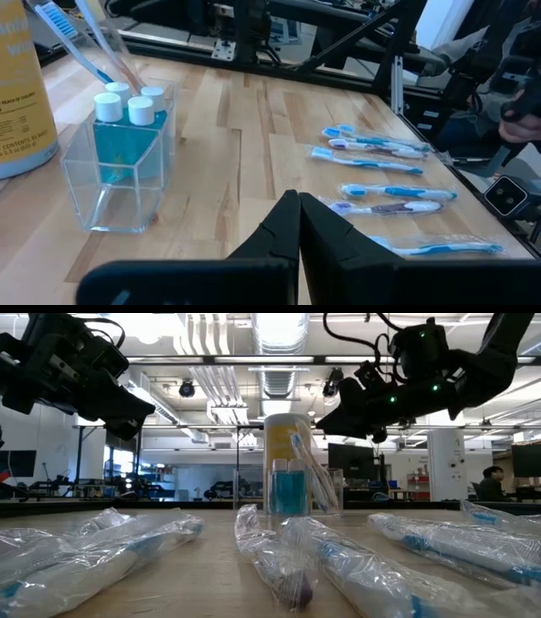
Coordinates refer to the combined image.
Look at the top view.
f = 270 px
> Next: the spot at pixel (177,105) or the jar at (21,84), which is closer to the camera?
The jar at (21,84)
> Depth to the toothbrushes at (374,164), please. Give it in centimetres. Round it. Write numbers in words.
Forty-four centimetres
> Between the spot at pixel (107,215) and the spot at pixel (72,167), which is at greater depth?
The spot at pixel (107,215)
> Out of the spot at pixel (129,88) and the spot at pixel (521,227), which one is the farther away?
The spot at pixel (521,227)
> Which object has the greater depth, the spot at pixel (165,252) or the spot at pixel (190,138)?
The spot at pixel (190,138)
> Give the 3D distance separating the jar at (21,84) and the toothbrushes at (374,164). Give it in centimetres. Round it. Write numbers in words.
Forty-four centimetres
